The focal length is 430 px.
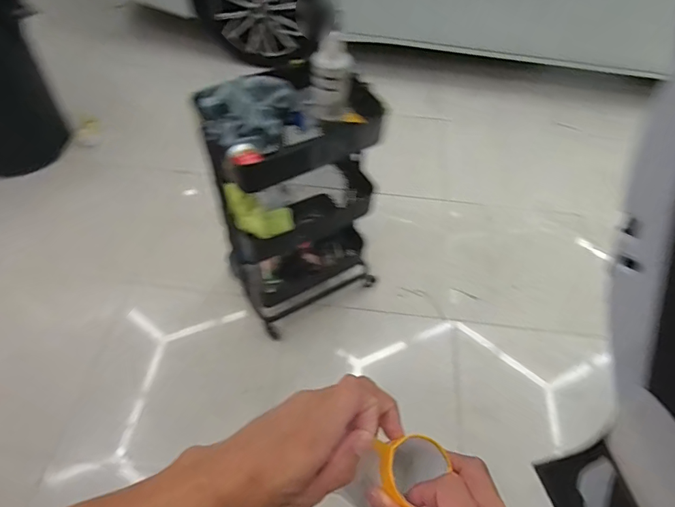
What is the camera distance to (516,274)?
1.95 metres

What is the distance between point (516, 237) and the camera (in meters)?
1.98

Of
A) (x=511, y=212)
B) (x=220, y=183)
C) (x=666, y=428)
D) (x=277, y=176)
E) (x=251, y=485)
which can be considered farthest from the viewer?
(x=511, y=212)

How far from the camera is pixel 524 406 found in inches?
69.16

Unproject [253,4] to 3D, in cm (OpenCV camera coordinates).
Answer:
(-47.1, -139.4, 240.9)

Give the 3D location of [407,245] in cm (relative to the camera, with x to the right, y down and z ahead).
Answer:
(35.5, -3.8, 219.3)

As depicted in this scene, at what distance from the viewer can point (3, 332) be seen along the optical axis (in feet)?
5.25

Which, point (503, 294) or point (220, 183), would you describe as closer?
point (220, 183)

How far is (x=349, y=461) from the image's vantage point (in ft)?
0.86

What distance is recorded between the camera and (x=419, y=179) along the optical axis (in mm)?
2680

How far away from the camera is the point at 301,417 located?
0.872 ft

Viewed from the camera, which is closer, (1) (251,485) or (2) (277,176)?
(1) (251,485)

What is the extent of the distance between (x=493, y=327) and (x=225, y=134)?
150.4 centimetres

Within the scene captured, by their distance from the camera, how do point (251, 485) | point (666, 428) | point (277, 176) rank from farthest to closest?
point (277, 176) → point (666, 428) → point (251, 485)

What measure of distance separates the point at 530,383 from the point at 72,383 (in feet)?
6.13

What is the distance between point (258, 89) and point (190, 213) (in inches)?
46.37

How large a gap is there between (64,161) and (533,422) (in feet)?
8.20

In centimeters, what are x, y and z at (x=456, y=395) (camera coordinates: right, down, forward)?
(41.3, 49.2, 148.9)

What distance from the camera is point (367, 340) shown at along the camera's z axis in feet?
7.76

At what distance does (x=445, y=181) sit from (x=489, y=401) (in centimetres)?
125.6

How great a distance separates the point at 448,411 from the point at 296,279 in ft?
2.34

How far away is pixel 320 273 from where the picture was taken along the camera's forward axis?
1633 mm
